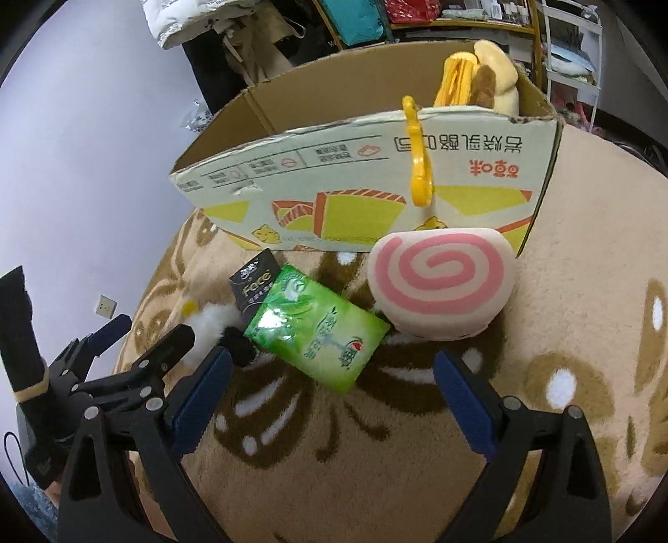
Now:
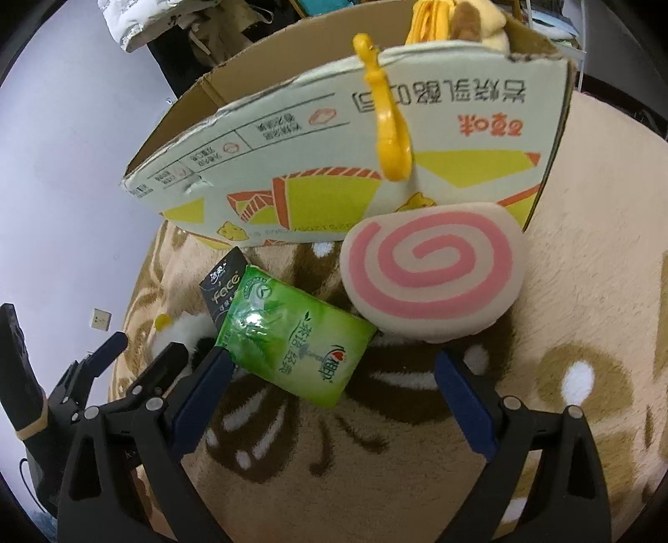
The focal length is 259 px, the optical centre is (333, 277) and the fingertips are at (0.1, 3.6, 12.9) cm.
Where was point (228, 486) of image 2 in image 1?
[231, 472]
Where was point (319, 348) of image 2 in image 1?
[341, 338]
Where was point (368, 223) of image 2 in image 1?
[393, 237]
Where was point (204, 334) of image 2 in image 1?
[229, 323]
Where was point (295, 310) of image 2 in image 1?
[324, 304]
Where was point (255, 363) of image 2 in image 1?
[283, 347]
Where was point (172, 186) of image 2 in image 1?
[223, 186]
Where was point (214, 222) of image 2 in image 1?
[252, 223]
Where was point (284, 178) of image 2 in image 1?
[327, 194]
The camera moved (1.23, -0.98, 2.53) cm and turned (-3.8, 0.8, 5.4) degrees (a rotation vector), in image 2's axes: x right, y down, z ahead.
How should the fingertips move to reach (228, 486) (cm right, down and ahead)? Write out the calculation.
In image 1: (231, 472)
Lens distortion: too large to triangulate
Depth by eye ≈ 15.1 cm
Right of the camera ≈ -8.9 cm
Down from the camera ≈ 17.7 cm
Offset = (right, down, depth) - fingertips = (-8.9, 17.7, 15.1) - (0.1, 3.6, 12.9) = (-9.0, 14.1, 2.2) cm
Would closing now pinch that exact spot? no
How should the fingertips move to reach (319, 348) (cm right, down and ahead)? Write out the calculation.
In image 1: (341, 338)
Lens distortion: small
Corrected for the turn = (341, 338) rotated by (3.8, -0.8, -5.4) degrees = (342, 319)
Shift in y = 319 - 348 = -29 px
Pixels from centre = 319 - 277 = 42 px
Depth = (focal length * move down - pixels from centre * move ahead) / shift = (259 * (-0.98) - 42 * 2.53) / (-29) = (-253.82 - 106.26) / (-29) = -360.08 / (-29) = 12.4 cm
Right of the camera = (x - centre x) * depth / focal length = (319 - 333) * 12.4 / 259 = -0.7 cm
Down from the camera = (y - centre y) * depth / focal length = (348 - 277) * 12.4 / 259 = 3.4 cm
Offset = (right, down, depth) - fingertips = (-0.7, 3.4, 12.4) - (0.1, 3.6, 12.9) = (-0.8, -0.2, -0.5) cm
Would closing now pinch that exact spot? yes
